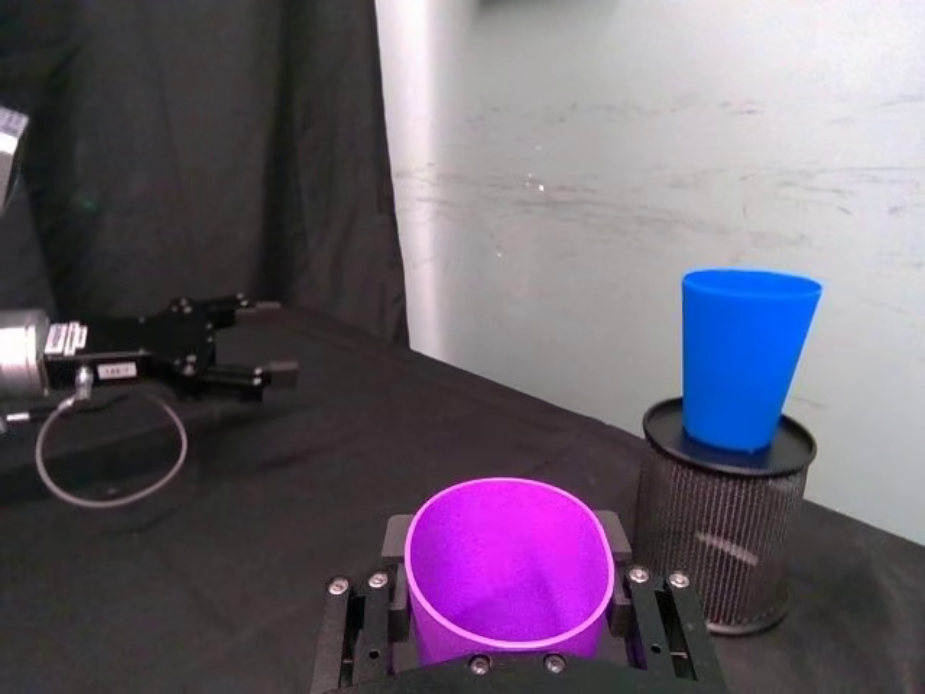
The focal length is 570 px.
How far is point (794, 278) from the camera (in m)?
0.286
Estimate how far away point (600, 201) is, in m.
0.801
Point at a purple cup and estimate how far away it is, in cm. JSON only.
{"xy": [509, 560], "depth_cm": 16.7}
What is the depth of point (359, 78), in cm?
91.3
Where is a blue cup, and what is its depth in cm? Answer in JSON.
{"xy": [746, 317], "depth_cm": 25.5}
